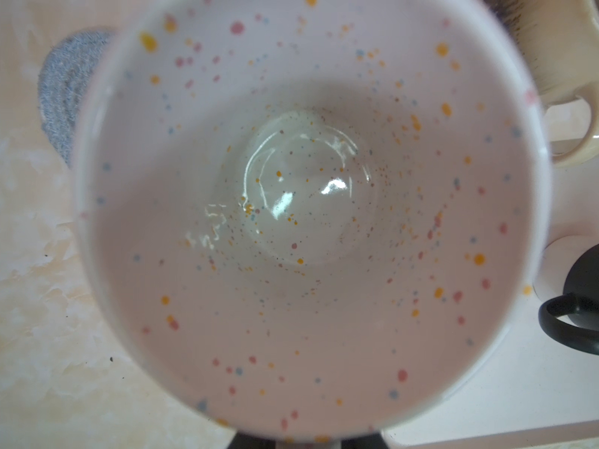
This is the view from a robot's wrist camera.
(1) If I'm looking through this camera, how far away is the spot at pixel 571,377?
Solution: 24.8 cm.
(2) The spot at pixel 567,54 or the spot at pixel 63,232: which one is nearer the camera?
Solution: The spot at pixel 567,54.
(3) Compare the depth of the spot at pixel 516,371 and the spot at pixel 11,86; which is closer to the camera?
Solution: The spot at pixel 11,86.
(4) Tell me the distance between the camera and the spot at pixel 134,402.
Solution: 25.0 cm.
(5) Compute the depth of the spot at pixel 37,60 in camera coordinates.
Solution: 19.7 cm.
(6) how far is it the spot at pixel 37,60 to the spot at pixel 134,402
Solution: 28.7 cm.
